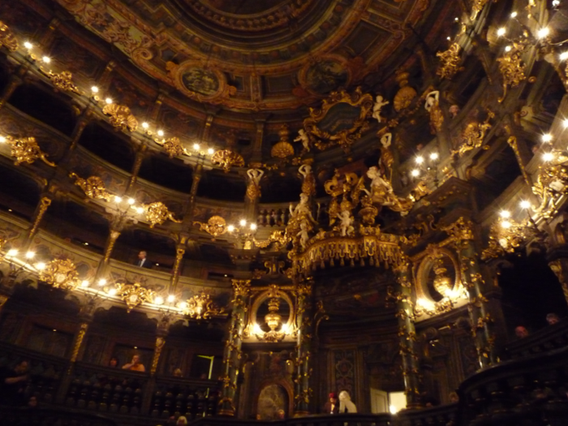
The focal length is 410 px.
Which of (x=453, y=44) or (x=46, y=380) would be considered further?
(x=453, y=44)

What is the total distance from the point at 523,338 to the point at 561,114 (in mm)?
4646

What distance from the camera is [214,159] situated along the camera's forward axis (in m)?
17.6

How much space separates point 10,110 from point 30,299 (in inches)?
254

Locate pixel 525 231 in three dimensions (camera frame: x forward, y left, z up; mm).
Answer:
(9055, -5380, -416)

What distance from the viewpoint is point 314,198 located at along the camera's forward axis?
1587cm

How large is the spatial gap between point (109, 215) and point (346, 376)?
32.4 feet

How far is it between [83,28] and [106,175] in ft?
20.0

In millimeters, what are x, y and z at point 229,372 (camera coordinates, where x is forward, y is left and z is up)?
(12539, 1690, -4908)

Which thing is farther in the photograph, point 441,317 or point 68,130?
point 68,130

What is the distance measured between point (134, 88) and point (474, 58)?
43.7 ft

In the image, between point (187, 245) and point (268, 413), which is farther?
point (187, 245)

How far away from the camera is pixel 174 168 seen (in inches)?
720

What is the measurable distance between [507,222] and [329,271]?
5510 mm

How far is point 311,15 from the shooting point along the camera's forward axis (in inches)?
677

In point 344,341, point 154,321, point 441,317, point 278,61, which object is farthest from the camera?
point 278,61

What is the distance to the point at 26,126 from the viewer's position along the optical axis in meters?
13.5

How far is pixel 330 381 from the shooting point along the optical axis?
1252 centimetres

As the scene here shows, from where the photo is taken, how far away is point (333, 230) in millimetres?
11977

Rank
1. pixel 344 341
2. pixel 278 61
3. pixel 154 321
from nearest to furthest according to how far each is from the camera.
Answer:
pixel 344 341
pixel 154 321
pixel 278 61

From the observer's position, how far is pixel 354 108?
17203 millimetres

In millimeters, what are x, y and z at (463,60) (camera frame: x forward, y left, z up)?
(13000, -5751, 4881)

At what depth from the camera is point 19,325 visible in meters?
14.0
